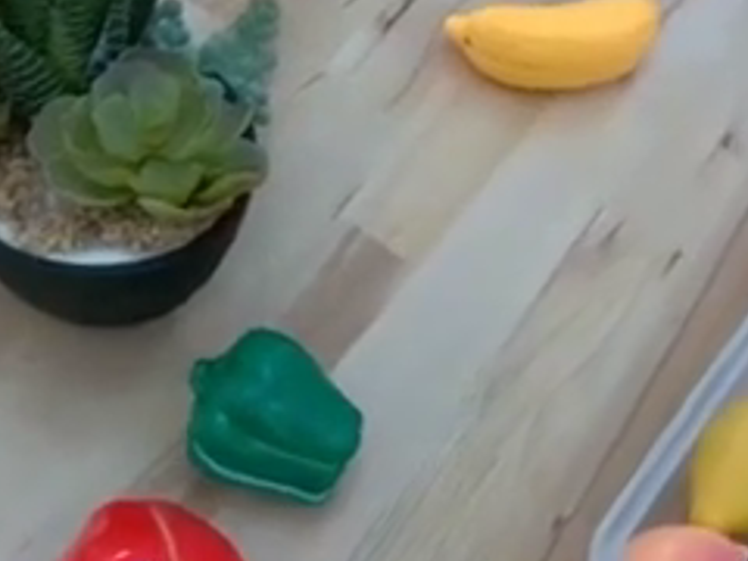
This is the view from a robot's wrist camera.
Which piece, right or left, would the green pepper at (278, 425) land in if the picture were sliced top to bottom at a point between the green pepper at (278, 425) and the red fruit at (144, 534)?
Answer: right
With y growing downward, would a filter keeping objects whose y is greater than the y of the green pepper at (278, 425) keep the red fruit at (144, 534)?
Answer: yes
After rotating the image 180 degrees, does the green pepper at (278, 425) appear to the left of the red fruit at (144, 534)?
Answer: yes
